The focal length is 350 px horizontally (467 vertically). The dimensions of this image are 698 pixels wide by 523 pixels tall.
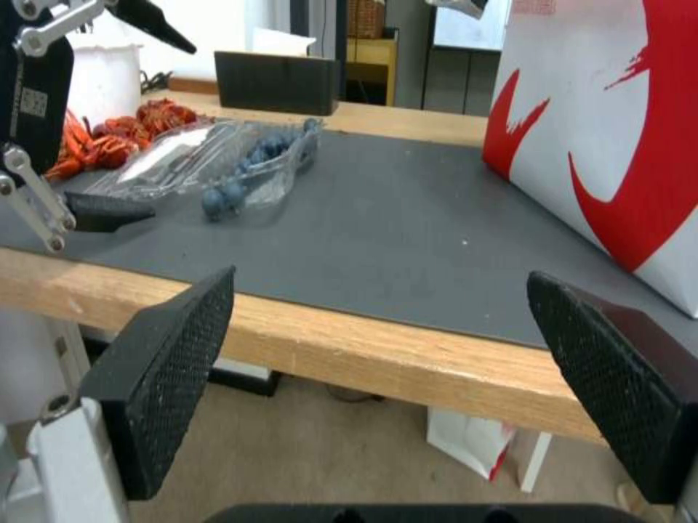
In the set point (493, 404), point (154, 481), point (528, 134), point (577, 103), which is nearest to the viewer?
point (154, 481)

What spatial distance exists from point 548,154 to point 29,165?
1.380ft

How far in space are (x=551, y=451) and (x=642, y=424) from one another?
1.222m

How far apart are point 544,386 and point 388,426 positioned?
1.000 meters

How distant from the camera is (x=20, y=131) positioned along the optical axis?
0.214 meters

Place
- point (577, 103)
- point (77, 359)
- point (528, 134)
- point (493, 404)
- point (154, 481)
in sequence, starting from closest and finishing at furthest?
point (154, 481), point (493, 404), point (577, 103), point (528, 134), point (77, 359)

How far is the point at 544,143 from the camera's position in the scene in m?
0.353

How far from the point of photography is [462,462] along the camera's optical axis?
3.448 ft

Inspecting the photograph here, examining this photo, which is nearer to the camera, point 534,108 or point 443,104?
point 534,108

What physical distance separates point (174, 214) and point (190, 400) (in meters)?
0.272

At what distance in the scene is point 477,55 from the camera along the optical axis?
245.1 centimetres

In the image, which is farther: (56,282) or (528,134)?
(528,134)

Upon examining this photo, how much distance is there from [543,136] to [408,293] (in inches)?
8.53

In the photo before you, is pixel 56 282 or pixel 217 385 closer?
pixel 56 282

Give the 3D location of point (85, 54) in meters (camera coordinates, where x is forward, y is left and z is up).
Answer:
(0.438, 0.332, 0.198)

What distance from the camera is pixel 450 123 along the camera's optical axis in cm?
69.1

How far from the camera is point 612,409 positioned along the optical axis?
0.269 feet

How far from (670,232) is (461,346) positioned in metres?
0.174

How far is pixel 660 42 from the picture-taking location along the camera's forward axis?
0.244 meters

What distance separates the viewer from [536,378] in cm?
19.6

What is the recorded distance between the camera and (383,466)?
40.63 inches

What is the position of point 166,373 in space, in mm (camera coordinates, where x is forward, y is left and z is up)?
(76, 40, -18)

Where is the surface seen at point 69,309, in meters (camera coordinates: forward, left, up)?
(0.243, 0.195, -0.023)
